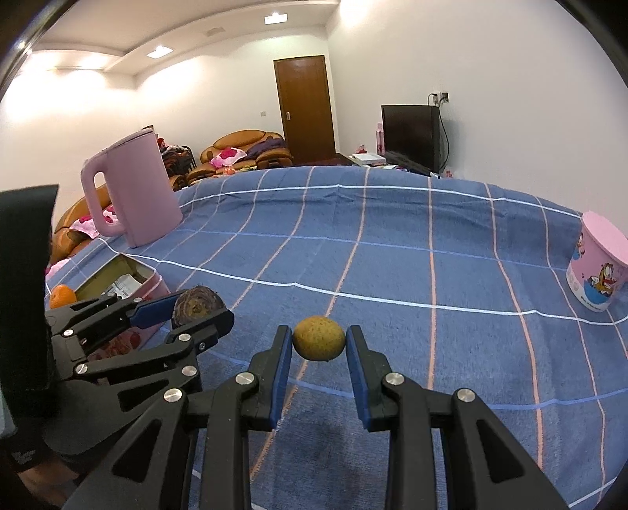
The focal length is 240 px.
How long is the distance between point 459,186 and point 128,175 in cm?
53.5

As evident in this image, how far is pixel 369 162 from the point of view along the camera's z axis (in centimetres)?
186.1

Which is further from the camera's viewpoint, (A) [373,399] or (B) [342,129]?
(B) [342,129]

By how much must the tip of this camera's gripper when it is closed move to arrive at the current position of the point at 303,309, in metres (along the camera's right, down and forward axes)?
(-0.012, -0.002, 0.079)

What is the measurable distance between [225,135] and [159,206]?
399.6cm

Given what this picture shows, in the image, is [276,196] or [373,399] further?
[276,196]

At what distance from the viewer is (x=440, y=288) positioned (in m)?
0.205

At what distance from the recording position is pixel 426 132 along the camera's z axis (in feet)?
4.033

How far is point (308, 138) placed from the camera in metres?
3.829

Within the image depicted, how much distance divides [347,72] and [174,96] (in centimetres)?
293.3

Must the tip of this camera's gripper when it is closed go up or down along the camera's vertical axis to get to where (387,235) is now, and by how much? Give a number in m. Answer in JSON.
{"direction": "up", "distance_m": 0.078}

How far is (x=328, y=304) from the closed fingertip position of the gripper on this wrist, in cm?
8.1

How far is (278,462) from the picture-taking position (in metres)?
0.107

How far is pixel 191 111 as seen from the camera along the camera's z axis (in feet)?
10.062

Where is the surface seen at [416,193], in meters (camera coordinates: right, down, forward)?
(0.130, -0.099, 0.284)

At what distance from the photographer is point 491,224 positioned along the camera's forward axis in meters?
0.244

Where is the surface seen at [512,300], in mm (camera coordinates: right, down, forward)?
(188, 29, 174)

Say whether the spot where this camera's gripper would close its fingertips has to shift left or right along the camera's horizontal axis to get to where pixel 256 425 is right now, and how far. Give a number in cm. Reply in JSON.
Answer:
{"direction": "left", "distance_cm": 2.0}

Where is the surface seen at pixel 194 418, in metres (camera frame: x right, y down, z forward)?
(-0.040, 0.048, 0.060)

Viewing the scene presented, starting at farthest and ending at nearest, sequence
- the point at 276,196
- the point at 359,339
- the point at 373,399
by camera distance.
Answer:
the point at 276,196 → the point at 359,339 → the point at 373,399

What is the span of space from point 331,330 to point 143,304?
0.126 meters

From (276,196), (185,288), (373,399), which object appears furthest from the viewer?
(276,196)

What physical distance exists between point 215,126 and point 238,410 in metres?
4.468

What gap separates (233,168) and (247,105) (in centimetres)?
164.5

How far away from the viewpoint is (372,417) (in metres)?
0.063

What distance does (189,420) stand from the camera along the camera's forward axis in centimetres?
6.0

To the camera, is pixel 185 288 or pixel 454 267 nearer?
pixel 454 267
